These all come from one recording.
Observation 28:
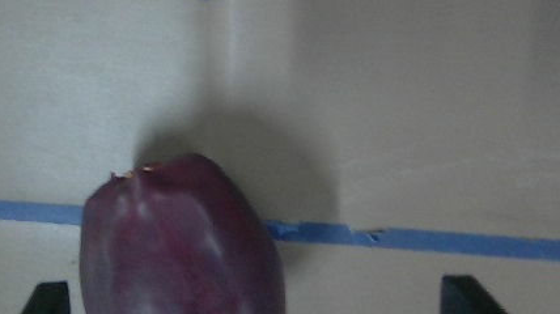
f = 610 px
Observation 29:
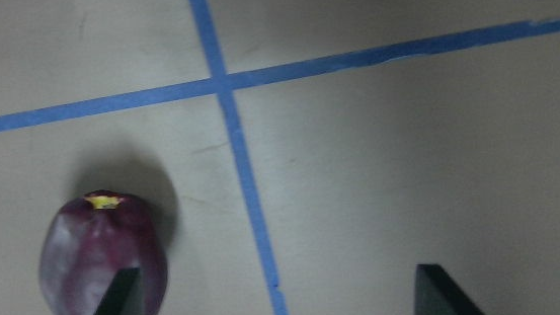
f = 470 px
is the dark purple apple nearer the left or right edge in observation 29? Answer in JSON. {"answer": "left"}
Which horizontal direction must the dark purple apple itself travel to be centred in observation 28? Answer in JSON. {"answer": "right"}
